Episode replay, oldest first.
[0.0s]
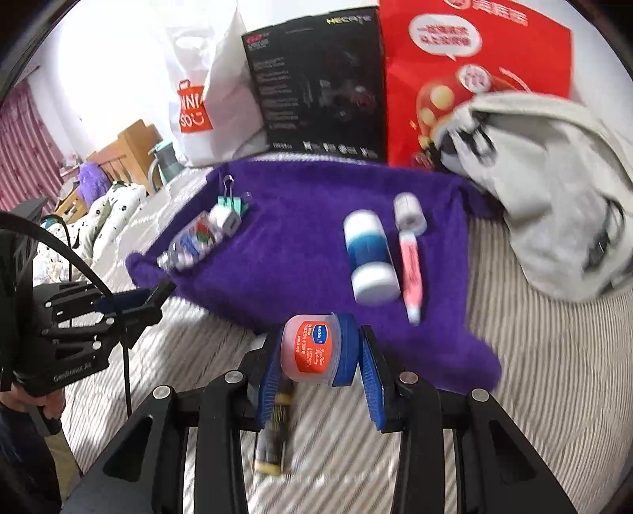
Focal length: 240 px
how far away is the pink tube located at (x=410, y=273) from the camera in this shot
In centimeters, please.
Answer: Close to 19.4 centimetres.
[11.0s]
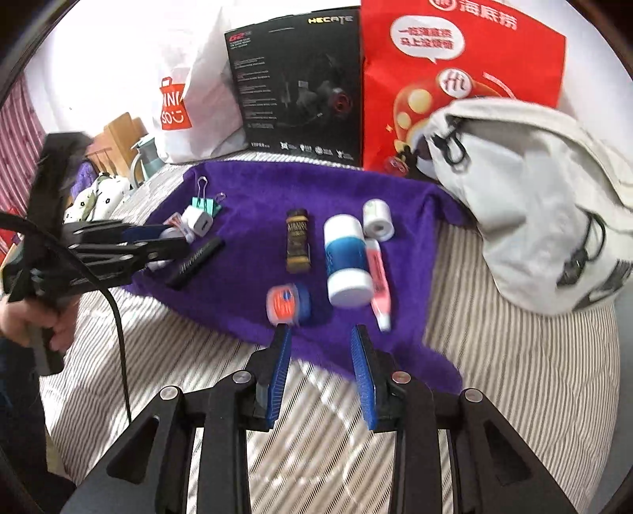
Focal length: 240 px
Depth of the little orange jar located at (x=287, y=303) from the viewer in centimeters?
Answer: Roughly 18.6 centimetres.
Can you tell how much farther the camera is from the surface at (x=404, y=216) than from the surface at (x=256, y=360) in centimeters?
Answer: About 16.2 centimetres further away.
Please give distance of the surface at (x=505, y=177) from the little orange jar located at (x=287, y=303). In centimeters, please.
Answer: roughly 20.5 centimetres
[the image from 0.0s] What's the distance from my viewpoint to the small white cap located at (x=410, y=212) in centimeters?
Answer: Roughly 21.6 centimetres from the viewpoint.
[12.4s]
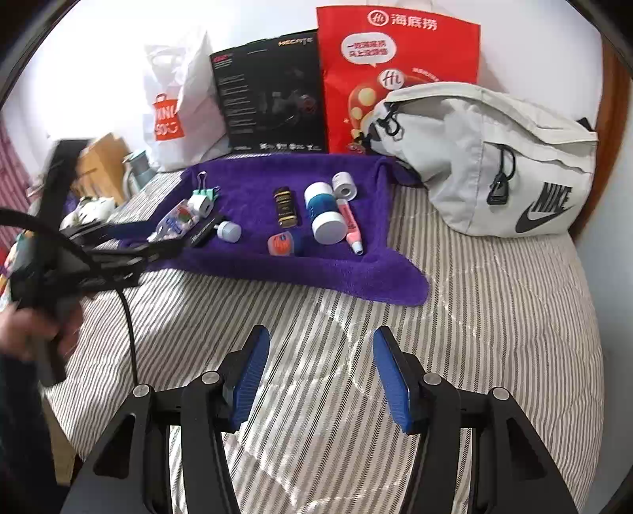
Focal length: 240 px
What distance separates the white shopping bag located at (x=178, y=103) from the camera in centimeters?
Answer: That's 31.1 centimetres.
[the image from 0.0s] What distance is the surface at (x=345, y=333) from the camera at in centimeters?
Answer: Maybe 10.8 centimetres.
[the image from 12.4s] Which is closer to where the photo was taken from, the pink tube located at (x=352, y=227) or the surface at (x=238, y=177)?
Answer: Should be the pink tube located at (x=352, y=227).
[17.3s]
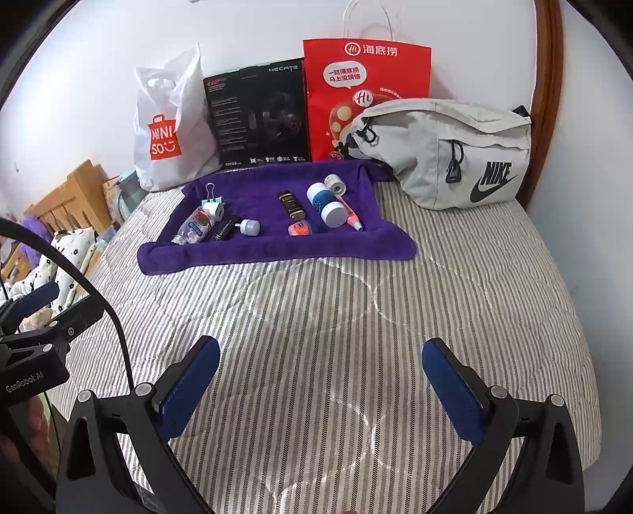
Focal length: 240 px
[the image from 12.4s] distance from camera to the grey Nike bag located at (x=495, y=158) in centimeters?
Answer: Depth: 18.2 centimetres.
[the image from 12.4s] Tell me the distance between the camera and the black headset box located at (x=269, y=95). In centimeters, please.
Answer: The black headset box located at (x=269, y=95) sits about 33.3 centimetres away.
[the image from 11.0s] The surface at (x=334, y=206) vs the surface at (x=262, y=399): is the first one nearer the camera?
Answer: No.
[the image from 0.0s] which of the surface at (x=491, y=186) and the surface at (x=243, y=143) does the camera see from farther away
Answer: Farther: the surface at (x=243, y=143)
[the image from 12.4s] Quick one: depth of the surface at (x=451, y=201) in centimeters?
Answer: Somewhere near 24.8 centimetres.
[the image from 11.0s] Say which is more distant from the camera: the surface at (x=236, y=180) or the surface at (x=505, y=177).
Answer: the surface at (x=236, y=180)
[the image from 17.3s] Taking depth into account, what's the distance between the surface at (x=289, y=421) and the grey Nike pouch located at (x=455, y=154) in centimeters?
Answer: Around 39.3 centimetres, point to point.
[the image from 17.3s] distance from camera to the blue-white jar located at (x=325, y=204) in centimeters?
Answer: Close to 33.0 centimetres.
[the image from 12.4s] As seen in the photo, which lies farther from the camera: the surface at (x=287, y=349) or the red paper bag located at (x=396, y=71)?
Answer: I'd go with the red paper bag located at (x=396, y=71).
